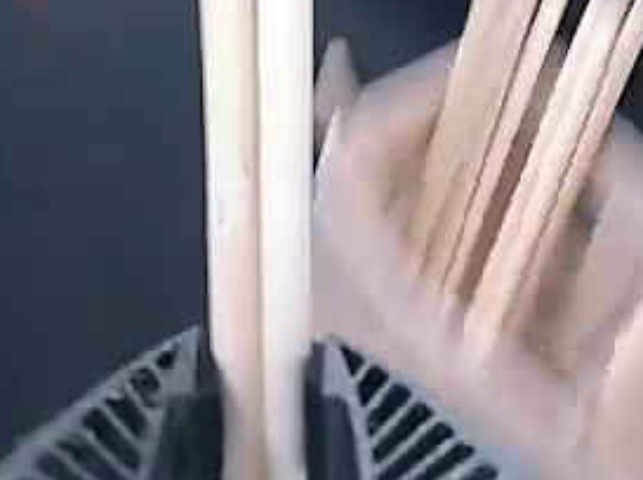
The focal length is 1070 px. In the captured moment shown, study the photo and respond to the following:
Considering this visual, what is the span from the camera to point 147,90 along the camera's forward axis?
0.436 meters

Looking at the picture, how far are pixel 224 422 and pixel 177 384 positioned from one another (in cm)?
1.8

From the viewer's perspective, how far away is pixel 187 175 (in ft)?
1.347

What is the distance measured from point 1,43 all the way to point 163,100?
0.231 ft

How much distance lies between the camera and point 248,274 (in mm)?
132

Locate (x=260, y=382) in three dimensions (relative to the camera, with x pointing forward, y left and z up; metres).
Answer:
(0.135, 0.008, -0.018)

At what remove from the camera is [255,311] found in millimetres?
133

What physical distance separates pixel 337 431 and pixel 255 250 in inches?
0.98

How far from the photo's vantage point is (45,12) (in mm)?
455

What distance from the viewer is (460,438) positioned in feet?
0.363

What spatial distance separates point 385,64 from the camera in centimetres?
50.2

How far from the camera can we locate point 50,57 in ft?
1.433

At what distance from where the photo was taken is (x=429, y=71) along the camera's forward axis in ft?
1.662

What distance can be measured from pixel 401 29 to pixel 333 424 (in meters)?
0.420

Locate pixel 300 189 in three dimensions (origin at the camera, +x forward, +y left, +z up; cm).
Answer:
(13.0, 0.3, 0.6)

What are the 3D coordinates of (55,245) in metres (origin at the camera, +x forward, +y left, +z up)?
(0.373, 0.092, -0.002)

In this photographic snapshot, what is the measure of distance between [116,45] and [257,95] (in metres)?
0.337
